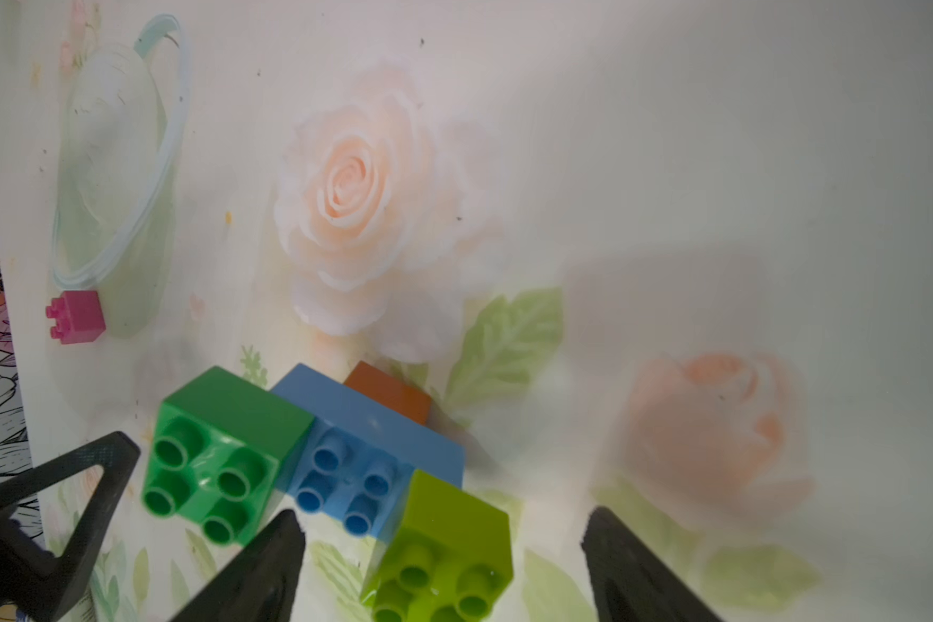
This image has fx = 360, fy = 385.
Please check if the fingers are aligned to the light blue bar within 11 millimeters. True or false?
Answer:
False.
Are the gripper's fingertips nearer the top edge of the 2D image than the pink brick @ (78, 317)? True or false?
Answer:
False.
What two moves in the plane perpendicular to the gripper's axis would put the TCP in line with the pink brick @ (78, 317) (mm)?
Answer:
left: 284, down: 34
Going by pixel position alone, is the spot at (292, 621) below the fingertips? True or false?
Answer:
True.
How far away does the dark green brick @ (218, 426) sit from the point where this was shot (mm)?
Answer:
91
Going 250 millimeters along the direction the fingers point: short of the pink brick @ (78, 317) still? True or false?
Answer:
False.
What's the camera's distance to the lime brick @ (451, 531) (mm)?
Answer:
87
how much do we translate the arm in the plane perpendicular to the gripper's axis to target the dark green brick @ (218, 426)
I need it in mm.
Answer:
left: 58, up: 24
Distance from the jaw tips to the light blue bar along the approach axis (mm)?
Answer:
22
